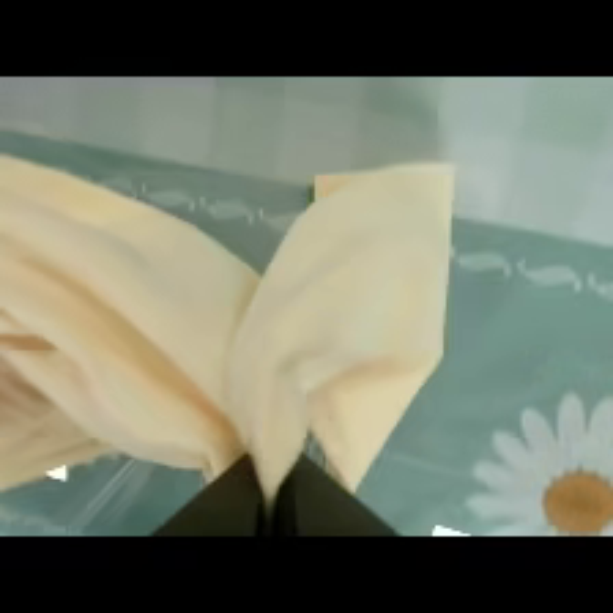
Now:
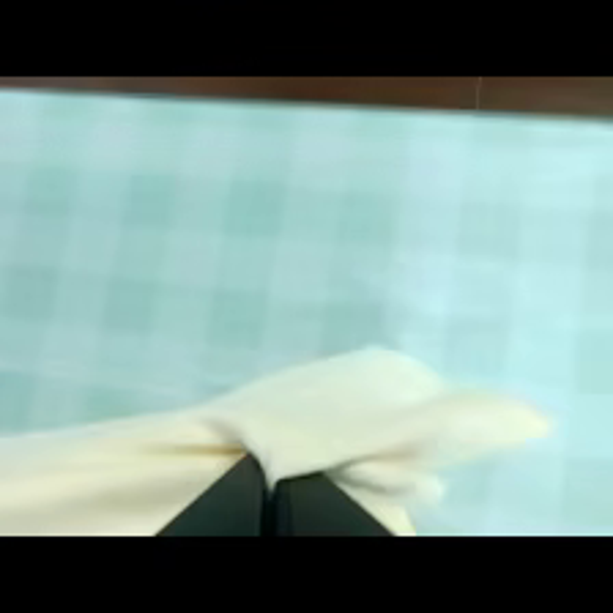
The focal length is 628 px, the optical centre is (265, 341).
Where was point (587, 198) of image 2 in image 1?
out of view
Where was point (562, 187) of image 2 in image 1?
out of view
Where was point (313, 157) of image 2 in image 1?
out of view
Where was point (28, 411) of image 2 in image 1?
out of view
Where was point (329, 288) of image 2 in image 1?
out of view
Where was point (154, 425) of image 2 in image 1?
out of view
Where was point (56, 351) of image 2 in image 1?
out of view
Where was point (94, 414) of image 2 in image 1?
out of view
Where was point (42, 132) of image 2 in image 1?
out of view
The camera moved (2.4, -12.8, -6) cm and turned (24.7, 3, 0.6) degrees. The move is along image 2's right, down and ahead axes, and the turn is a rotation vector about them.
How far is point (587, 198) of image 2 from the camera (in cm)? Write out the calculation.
In image 1: out of view, so can't triangulate
Depth ≈ 40.4 cm
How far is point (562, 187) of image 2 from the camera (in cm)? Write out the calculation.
In image 1: out of view, so can't triangulate
Depth ≈ 40.8 cm
